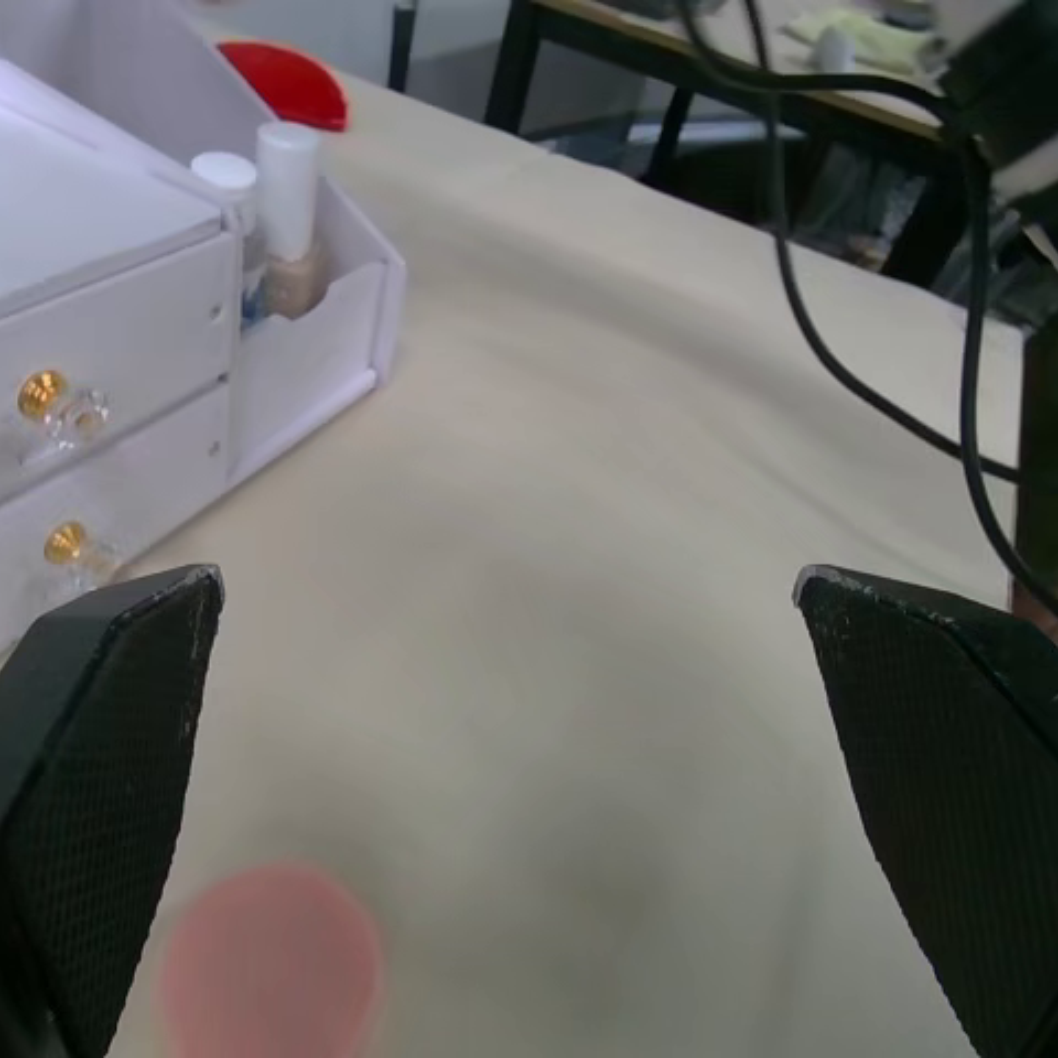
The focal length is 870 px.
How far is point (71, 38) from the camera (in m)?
0.39
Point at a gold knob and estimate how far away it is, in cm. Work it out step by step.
Position in the image: (38, 395)
Edge pixels: (23, 415), (56, 371)
Size in the image = sqrt((56 - 23)^2 + (415 - 371)^2) = 55 px
Real size ≈ 1.4 cm
Distance = focal length * real size / size in the image = 870 * 1.4 / 55 = 22.1 cm
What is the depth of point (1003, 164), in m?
0.27
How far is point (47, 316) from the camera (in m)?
0.22
